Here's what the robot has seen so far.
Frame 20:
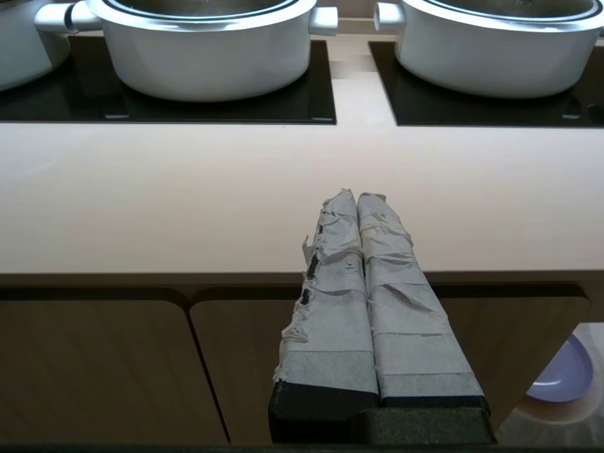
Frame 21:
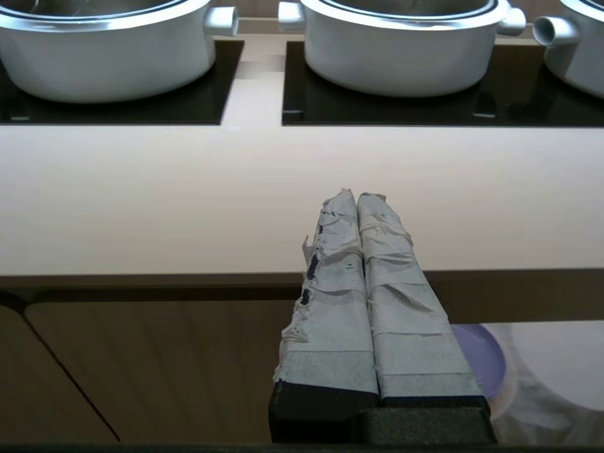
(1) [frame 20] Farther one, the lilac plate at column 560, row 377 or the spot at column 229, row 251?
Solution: the lilac plate at column 560, row 377
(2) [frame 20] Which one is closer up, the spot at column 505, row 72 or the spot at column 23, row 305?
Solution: the spot at column 23, row 305
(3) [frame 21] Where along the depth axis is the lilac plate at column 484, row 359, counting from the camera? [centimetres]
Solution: approx. 73.5 centimeters
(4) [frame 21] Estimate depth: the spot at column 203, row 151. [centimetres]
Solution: approx. 51.3 centimeters
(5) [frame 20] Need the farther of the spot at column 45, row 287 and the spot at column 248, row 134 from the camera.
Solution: the spot at column 248, row 134
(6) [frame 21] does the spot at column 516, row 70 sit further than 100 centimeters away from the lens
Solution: no
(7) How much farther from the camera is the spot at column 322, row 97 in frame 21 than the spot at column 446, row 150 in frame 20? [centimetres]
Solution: 11.9 centimeters
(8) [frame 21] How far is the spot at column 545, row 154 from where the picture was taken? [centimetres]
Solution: approx. 51.0 centimeters
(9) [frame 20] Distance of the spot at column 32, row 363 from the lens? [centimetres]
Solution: approx. 45.0 centimeters
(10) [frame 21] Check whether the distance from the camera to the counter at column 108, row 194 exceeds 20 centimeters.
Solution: yes
